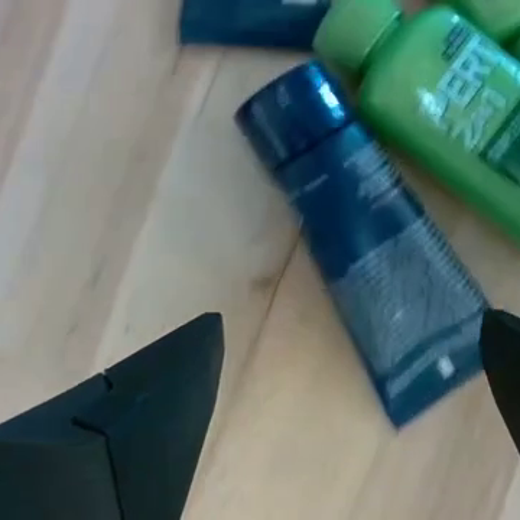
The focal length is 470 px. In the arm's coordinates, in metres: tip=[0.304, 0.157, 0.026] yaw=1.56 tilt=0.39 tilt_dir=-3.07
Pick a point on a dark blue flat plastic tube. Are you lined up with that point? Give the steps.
Dark blue flat plastic tube: at (367, 247)
Going straight down, the gripper lands at: (360, 329)
Error right in the image ≈ 0.002 m
Error up in the image ≈ 0.021 m
Image right, in the arm's axes = (cos(yaw), sin(yaw)) = (cos(1.56), sin(1.56)) = (0.011, 1.000)
Image up, in the arm's axes = (-sin(yaw), cos(yaw)) = (-1.000, 0.011)
Move = error right × image right + error up × image up = 0.002 × (0.011, 1.000) + 0.021 × (-1.000, 0.011) = (-0.021, 0.002) m
Goal = tip + move = (0.304, 0.157) + (-0.021, 0.002) = (0.283, 0.159) m
Length of the move = √((-0.021)² + 0.002²) = 0.021 m
Lined up (within 0.02 m)? 0.021 ≥ 0.02, so no
